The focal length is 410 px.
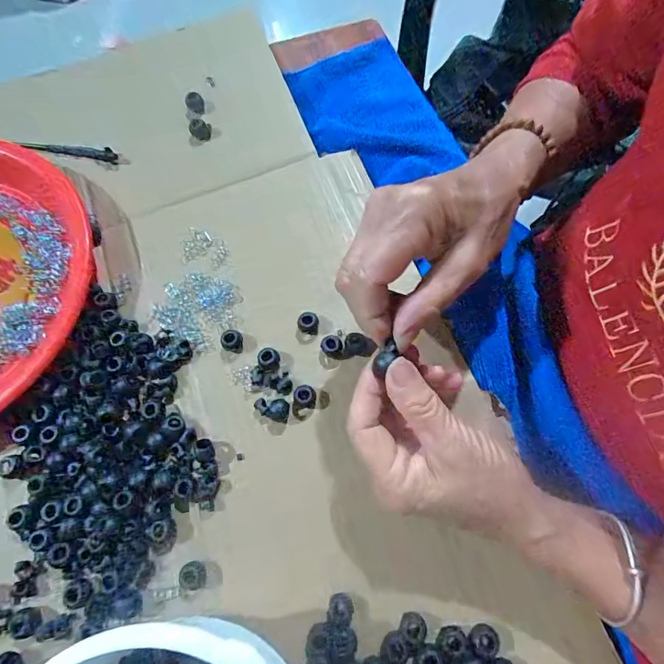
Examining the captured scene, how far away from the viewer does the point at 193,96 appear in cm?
36.8

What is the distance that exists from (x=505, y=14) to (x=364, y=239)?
29.14 inches

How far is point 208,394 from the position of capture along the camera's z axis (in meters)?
0.304

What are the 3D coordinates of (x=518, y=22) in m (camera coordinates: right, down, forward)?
(0.319, -0.527, 0.706)

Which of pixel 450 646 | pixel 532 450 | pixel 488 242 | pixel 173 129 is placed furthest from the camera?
pixel 173 129

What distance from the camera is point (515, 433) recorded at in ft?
0.932

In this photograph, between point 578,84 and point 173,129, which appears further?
point 173,129

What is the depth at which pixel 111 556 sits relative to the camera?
0.846 feet

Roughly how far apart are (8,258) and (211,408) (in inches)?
8.06

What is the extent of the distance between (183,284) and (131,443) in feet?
0.398

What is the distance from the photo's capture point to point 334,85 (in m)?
0.413

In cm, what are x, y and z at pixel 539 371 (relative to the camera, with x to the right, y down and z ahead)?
(14.7, 2.8, 29.3)

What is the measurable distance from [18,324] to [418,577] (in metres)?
0.329

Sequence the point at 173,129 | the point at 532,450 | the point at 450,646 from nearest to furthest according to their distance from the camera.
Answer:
the point at 450,646, the point at 532,450, the point at 173,129

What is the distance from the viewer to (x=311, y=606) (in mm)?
253

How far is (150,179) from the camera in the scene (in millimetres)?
362

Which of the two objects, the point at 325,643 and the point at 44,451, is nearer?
the point at 325,643

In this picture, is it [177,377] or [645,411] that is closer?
[645,411]

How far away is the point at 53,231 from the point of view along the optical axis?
0.328 m

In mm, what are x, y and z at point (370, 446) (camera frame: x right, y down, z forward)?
(20, 60, 217)

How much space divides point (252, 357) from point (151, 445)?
8.9cm

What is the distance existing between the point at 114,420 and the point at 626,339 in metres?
0.319

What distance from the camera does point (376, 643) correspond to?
0.775 ft
